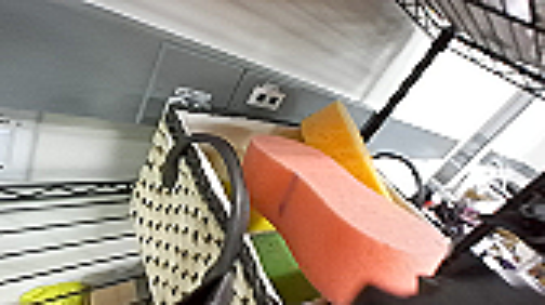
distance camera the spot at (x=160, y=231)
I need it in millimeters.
I'd estimate 329 millimeters.
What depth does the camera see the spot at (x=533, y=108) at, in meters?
Somewhere near 1.810 meters.
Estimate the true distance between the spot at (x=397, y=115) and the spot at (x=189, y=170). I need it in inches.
About 29.1 inches, straight-line.
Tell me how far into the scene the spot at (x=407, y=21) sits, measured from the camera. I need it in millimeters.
Approximately 622 millimeters.
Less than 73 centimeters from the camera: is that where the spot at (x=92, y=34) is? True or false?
true
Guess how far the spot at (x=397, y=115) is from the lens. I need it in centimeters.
That's 85.4 centimeters.
